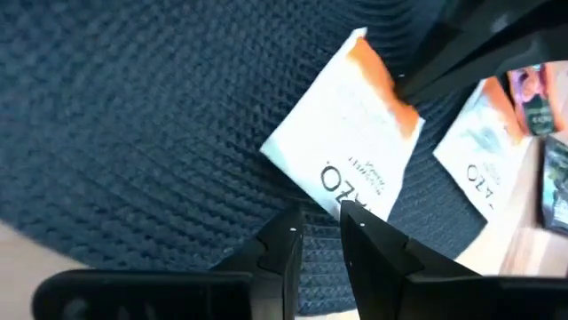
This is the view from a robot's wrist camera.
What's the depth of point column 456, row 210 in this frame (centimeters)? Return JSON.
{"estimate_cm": 16.5}

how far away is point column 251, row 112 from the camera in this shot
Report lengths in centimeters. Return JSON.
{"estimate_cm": 10.7}

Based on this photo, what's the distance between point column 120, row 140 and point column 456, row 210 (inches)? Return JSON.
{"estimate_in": 6.8}

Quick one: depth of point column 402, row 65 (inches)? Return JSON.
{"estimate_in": 5.9}

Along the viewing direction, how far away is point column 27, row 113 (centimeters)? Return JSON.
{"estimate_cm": 7.5}

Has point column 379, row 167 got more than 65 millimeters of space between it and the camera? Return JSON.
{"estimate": true}

